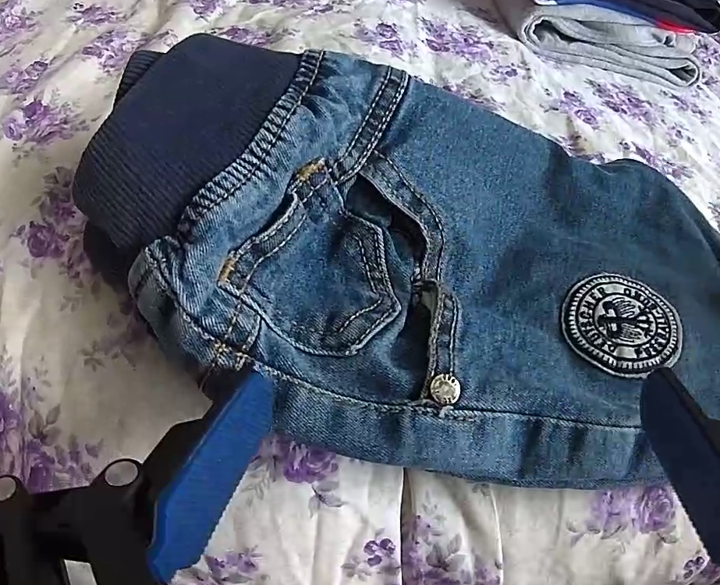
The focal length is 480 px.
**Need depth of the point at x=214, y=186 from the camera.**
about 4.9 inches

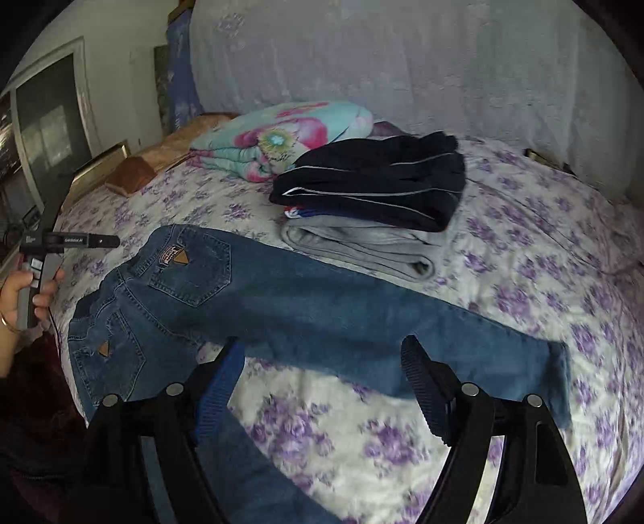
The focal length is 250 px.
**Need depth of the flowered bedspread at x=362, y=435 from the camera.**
about 7.2 inches

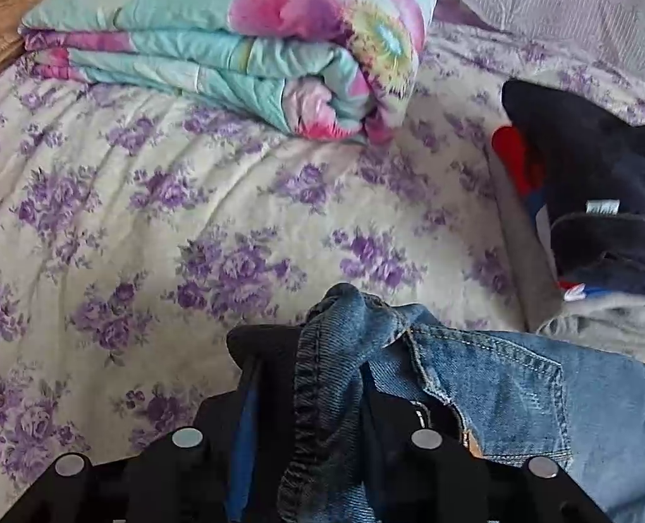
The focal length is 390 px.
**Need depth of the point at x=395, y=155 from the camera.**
about 12.8 inches

